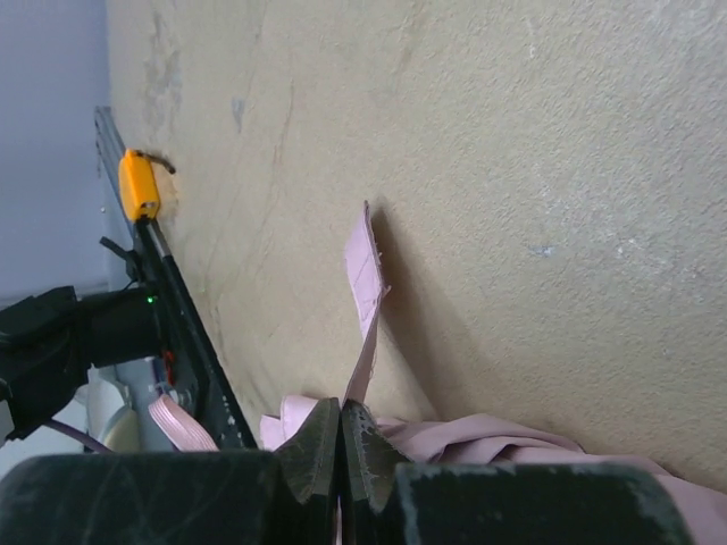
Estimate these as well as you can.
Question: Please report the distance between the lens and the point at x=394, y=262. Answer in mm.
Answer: 167

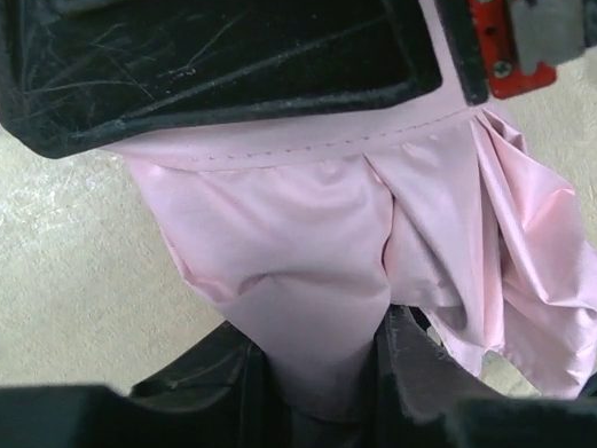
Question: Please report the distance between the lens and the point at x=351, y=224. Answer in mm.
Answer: 100

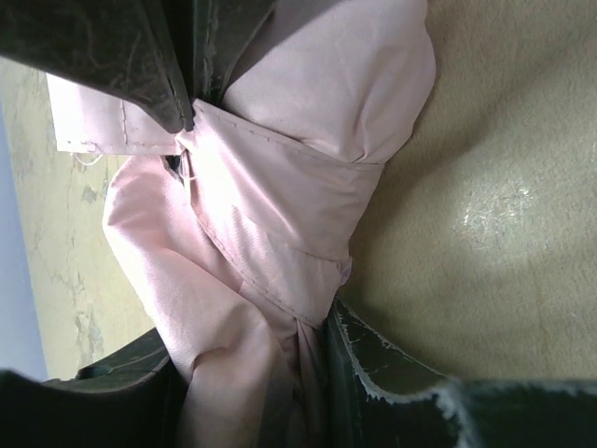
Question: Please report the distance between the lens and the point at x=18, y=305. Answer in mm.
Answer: 538

